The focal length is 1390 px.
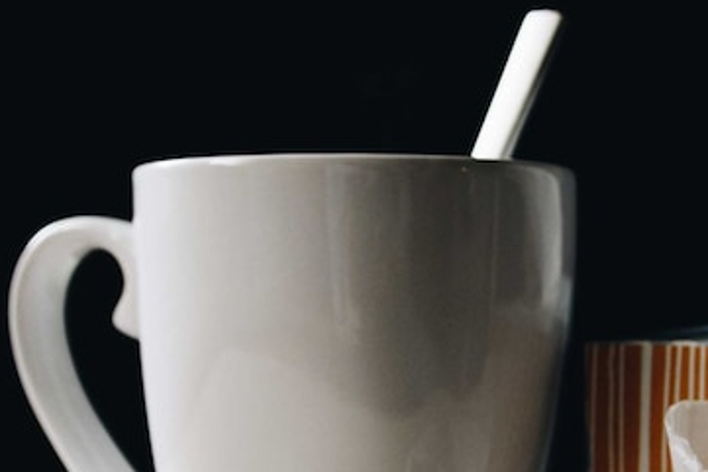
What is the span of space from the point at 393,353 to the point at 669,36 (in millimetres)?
292

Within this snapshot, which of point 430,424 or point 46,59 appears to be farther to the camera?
point 46,59

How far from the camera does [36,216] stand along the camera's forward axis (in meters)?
0.79

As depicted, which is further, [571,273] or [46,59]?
[46,59]

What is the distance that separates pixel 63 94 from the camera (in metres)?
0.78

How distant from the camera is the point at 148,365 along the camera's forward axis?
0.54m

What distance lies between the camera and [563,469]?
28.7 inches

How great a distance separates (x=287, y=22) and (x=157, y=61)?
8 centimetres

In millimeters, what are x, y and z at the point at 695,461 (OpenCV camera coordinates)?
(113, 75, 453)

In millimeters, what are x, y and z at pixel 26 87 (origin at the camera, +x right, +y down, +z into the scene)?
(-180, -82, 780)

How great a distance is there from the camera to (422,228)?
0.48 metres

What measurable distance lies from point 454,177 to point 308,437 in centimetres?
11

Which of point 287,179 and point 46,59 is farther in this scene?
point 46,59

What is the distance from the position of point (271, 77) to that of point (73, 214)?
0.14 metres

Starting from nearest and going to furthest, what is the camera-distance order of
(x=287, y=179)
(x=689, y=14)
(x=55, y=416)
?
(x=287, y=179) < (x=55, y=416) < (x=689, y=14)

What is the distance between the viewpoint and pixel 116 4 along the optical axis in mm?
766

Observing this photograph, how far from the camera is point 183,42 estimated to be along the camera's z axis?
76 cm

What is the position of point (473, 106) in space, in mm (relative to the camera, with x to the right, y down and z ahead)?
(61, -66, 713)

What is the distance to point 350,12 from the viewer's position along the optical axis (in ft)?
2.41

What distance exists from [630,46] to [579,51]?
0.03m

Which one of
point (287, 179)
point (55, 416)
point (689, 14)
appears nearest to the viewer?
point (287, 179)

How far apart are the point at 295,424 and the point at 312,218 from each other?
7 centimetres

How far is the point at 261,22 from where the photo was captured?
0.75 m
